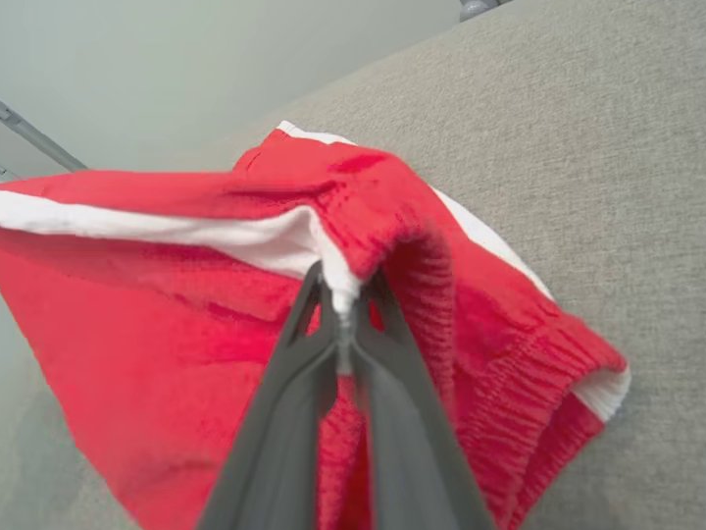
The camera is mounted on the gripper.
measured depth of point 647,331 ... 15.1 centimetres
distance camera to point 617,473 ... 13.8 centimetres
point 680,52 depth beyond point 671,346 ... 5.6 centimetres
